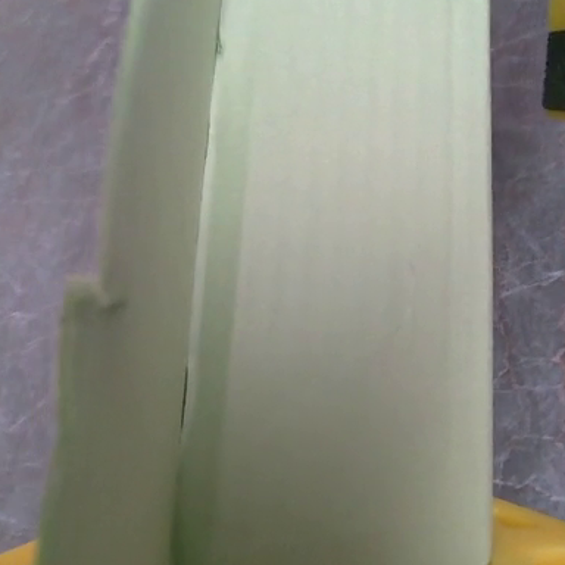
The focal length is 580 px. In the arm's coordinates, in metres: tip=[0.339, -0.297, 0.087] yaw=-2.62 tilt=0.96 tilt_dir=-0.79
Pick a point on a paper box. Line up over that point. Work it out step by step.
Paper box: pixel (337, 309)
Spot straight below the gripper: (322, 523)
Gap right in the image ~ 0.018 m
Gap up in the image ~ 0.017 m
Image right, in the arm's axes = (cos(yaw), sin(yaw)) = (cos(-2.62), sin(-2.62)) = (-0.867, -0.498)
Image up, in the arm's axes = (-sin(yaw), cos(yaw)) = (0.498, -0.867)
Move = gap right * image right + gap up * image up = 0.018 * (-0.867, -0.498) + 0.017 * (0.498, -0.867) = (-0.007, -0.024) m
Target = tip + move = (0.339, -0.297) + (-0.007, -0.024) = (0.332, -0.321) m
Length of the move = sqrt((-0.007)**2 + (-0.024)**2) = 0.025 m
Lined up before moving (within 0.02 m)? 0.025 >= 0.02, so no
